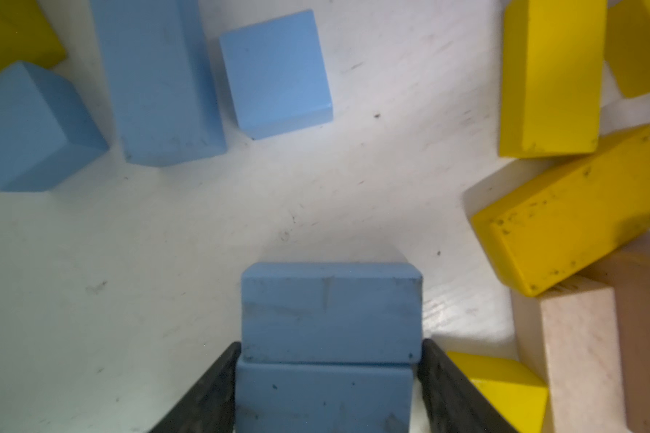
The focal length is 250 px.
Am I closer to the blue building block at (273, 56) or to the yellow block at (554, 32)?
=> The blue building block
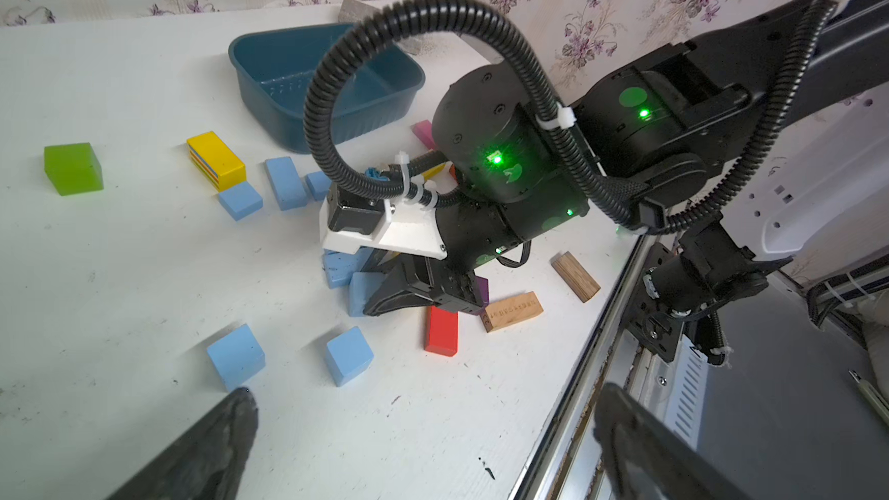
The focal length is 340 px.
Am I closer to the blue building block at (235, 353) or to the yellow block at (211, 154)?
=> The blue building block
